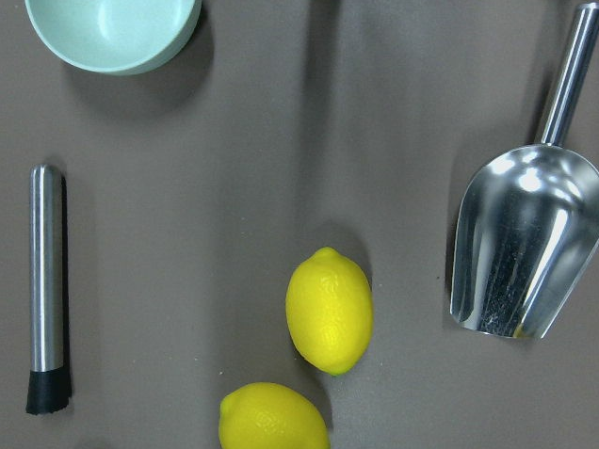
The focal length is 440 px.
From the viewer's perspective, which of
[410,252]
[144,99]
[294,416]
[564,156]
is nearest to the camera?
[564,156]

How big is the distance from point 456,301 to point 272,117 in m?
0.21

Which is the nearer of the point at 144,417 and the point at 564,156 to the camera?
the point at 564,156

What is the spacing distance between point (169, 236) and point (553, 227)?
29.8 centimetres

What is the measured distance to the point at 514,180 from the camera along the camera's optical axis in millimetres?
303

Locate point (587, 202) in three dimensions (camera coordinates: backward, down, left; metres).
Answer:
(-0.295, -0.015, -0.196)

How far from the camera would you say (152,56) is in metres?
0.32

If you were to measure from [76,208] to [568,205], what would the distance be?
38.9 cm

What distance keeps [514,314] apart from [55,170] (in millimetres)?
388

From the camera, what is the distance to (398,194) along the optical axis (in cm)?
35.0

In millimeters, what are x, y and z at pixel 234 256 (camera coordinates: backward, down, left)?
(-366, 27, 55)

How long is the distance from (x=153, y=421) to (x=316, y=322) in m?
0.19

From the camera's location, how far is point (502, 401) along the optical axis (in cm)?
34.4

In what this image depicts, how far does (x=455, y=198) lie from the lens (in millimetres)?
345

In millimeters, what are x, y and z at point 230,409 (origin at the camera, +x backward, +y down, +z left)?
(-320, 136, 51)

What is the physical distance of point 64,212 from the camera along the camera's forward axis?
0.38 m

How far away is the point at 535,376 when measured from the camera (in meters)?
0.34

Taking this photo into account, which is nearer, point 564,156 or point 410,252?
point 564,156

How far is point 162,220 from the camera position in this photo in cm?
37.3

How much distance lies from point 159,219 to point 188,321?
0.09 meters

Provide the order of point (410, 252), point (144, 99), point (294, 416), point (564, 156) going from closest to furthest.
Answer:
point (564, 156), point (294, 416), point (410, 252), point (144, 99)

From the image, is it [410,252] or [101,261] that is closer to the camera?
[410,252]

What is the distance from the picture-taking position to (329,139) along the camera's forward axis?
35.5cm
